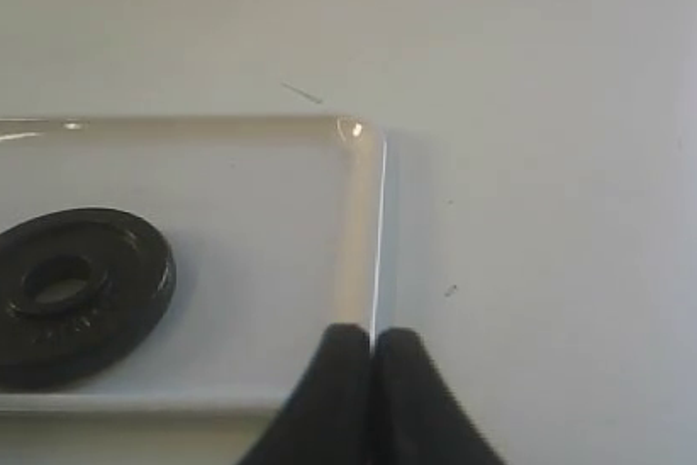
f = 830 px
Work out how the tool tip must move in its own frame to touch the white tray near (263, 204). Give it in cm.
left by 5.1 cm, down by 9.5 cm and forward by 28.6 cm
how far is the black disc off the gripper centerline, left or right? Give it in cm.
left by 13.1 cm
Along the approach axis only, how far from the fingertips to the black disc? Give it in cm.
about 22.7 cm
